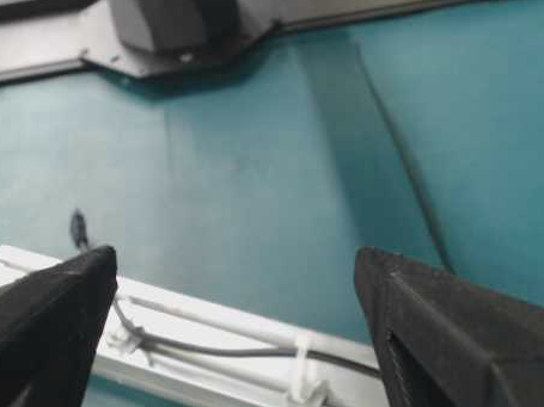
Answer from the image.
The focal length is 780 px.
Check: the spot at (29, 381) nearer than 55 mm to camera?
Nope
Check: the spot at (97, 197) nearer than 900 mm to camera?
Yep
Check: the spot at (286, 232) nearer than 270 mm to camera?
Nope
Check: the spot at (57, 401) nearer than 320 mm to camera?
Yep
